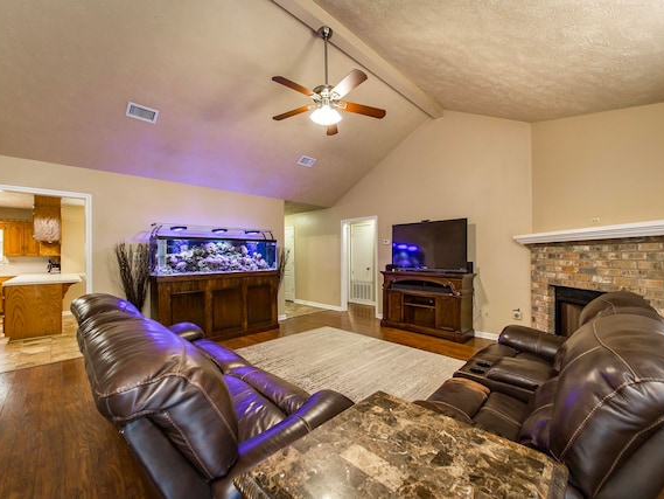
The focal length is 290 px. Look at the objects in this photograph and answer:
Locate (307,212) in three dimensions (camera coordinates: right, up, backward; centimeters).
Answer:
(-59, 91, -722)

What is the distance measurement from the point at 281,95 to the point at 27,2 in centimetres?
205

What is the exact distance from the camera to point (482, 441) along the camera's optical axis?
726 millimetres

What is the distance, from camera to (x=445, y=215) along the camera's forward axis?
15.7 feet

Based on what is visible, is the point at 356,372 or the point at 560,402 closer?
the point at 560,402

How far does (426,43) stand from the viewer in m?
2.62

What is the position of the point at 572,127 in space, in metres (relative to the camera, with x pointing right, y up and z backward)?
(2.81, 1.42, -3.35)

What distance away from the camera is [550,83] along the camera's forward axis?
2.67 metres

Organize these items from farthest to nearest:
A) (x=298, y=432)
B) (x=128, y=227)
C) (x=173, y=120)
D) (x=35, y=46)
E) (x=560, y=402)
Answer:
1. (x=128, y=227)
2. (x=173, y=120)
3. (x=35, y=46)
4. (x=298, y=432)
5. (x=560, y=402)

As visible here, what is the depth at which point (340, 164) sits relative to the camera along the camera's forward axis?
522cm

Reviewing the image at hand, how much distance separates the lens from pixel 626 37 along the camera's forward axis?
1.83 meters

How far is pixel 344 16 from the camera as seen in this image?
8.53 feet

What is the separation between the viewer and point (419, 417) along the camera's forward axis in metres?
0.84

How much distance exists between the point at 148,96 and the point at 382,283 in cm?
448

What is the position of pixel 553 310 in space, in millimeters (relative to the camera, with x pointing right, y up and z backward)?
(2733, -746, -3542)

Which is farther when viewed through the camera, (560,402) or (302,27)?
(302,27)

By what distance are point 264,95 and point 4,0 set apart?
6.50 feet

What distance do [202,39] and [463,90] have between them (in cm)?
290

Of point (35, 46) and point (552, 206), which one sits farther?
point (552, 206)

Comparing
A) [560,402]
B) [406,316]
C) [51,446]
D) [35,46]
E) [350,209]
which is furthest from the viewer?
[350,209]

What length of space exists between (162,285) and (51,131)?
2.01 meters

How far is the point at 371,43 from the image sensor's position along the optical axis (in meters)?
2.96

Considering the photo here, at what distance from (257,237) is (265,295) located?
3.33 ft
